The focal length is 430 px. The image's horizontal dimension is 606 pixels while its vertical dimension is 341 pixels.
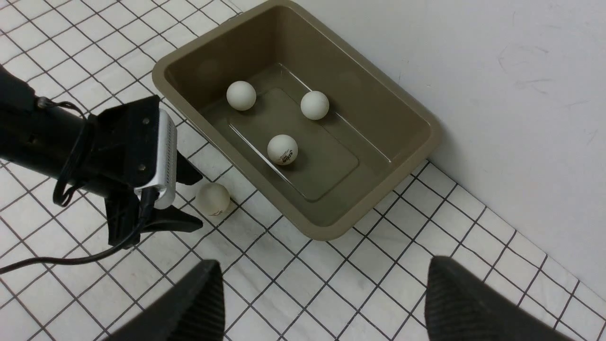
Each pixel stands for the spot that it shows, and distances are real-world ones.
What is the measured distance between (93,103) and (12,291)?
25.3 cm

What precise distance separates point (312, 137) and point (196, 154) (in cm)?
15.9

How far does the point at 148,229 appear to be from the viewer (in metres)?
0.386

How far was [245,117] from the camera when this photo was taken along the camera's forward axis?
1.966ft

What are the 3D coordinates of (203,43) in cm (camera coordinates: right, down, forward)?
(-13.7, -16.9, 54.1)

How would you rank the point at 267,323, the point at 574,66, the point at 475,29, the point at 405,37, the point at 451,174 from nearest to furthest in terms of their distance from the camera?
the point at 574,66 → the point at 475,29 → the point at 267,323 → the point at 405,37 → the point at 451,174

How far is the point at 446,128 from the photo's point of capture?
21.60 inches

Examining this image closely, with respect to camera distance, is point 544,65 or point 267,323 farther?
point 267,323

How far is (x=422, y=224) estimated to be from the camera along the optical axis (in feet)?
1.835

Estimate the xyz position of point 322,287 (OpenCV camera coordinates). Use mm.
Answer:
(12, 127, 502)

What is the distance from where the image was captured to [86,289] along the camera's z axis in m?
0.465

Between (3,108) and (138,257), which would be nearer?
(3,108)

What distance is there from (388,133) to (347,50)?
0.399ft

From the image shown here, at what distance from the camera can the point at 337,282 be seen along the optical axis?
507 millimetres

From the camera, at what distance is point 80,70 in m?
0.597

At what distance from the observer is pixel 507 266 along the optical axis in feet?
1.799

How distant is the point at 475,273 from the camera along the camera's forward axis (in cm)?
53.8

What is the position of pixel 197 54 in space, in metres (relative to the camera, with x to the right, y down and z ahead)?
(-0.145, -0.156, 0.541)

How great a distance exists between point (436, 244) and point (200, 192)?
30.1 cm

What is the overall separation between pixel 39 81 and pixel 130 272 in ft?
0.994

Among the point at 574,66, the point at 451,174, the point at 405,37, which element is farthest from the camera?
the point at 451,174

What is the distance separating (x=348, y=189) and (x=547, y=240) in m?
0.259

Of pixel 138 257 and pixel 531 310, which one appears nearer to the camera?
pixel 138 257
